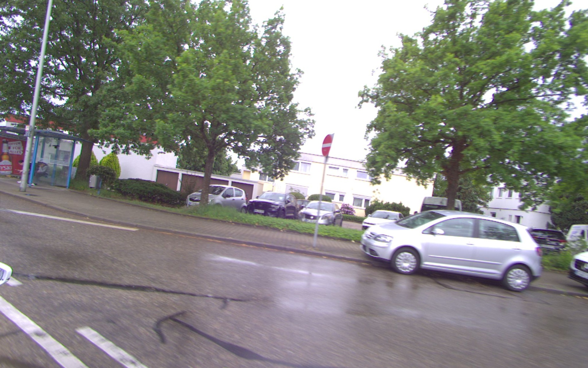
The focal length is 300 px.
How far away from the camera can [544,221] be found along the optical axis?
109ft

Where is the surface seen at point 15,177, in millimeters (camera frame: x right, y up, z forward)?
(-14890, 771, 16071)

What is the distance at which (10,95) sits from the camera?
14.8m

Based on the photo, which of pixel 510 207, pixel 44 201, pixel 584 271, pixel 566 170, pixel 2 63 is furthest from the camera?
pixel 510 207

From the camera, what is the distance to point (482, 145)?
945 centimetres

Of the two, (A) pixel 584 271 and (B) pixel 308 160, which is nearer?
(A) pixel 584 271

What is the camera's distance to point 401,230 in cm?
720

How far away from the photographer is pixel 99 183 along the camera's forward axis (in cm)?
1324

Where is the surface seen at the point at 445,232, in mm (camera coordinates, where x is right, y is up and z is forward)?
(3509, -914, 7073)

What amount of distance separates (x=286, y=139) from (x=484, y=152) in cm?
726

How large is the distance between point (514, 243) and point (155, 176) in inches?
1285

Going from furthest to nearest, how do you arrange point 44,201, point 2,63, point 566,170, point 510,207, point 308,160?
point 510,207 > point 308,160 > point 2,63 > point 566,170 > point 44,201

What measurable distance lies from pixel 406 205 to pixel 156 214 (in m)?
27.8

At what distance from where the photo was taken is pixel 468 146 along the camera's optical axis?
38.2 ft

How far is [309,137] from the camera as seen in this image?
1238 cm

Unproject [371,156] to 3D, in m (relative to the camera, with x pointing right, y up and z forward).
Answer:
(3.17, 1.44, 12.54)

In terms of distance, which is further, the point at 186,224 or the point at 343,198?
the point at 343,198

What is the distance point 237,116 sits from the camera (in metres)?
8.41

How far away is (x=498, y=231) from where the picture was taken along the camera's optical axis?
27.2 feet

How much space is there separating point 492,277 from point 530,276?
0.84 m

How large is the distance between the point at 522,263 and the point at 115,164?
33.2 meters

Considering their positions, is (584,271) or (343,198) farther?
(343,198)

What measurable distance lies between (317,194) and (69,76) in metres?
21.4
